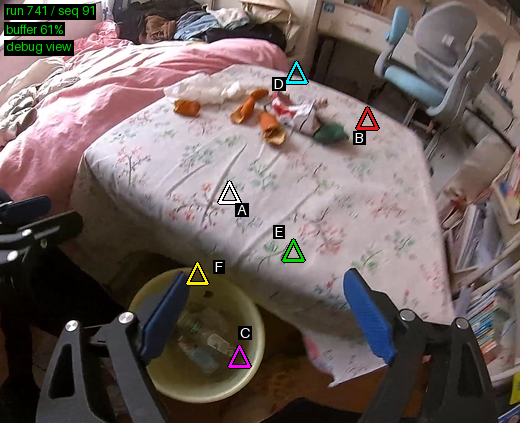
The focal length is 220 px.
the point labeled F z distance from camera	12.8 inches
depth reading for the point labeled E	6.9 inches
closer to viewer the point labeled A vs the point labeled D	the point labeled A
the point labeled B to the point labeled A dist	14.7 inches
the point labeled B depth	15.7 inches
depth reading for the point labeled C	15.0 inches
